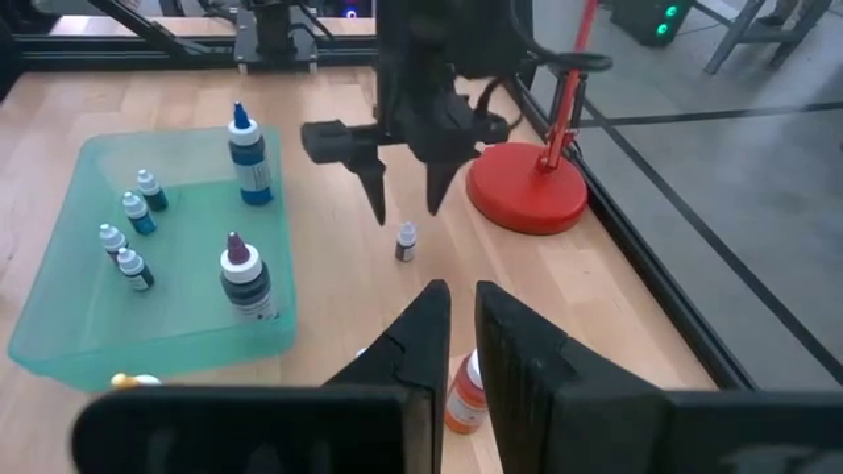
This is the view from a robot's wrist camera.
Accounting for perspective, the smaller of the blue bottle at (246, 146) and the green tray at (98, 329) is the blue bottle.
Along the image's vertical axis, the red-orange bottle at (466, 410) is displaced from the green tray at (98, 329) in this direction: down.
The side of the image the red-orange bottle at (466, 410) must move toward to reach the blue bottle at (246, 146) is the left.
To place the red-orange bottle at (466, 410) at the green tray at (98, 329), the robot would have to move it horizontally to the left in the image.
